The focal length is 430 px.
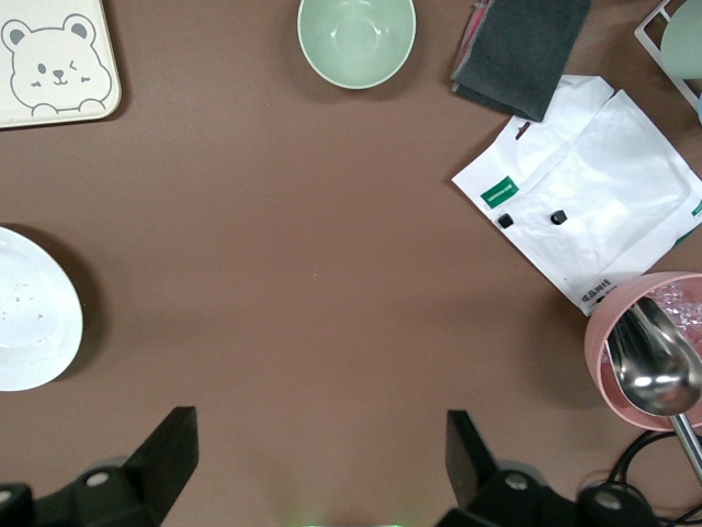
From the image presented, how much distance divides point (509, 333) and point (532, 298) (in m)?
0.056

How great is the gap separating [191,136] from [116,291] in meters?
0.228

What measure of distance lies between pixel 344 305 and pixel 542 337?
27.2 centimetres

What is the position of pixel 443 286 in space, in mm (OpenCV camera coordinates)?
(117, 27, 554)

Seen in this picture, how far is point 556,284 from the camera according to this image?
21.52 inches

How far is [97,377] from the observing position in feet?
1.929

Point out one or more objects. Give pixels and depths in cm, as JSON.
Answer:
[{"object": "white plate", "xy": [29, 307], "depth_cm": 55.4}, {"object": "pink bowl", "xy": [599, 343], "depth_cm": 48.0}]

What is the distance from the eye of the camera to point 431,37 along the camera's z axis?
0.476 m

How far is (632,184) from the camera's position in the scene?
50.5cm

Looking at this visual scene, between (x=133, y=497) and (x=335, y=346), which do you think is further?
(x=335, y=346)

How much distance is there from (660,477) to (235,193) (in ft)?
2.420

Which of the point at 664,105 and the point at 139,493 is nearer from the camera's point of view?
the point at 139,493

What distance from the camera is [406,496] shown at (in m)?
0.642

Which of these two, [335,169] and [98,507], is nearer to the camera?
[98,507]

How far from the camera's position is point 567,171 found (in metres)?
0.501

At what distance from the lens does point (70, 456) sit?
622mm

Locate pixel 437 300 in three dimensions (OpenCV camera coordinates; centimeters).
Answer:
(10.9, 4.6, 55.9)

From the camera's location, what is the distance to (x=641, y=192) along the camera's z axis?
1.662 ft
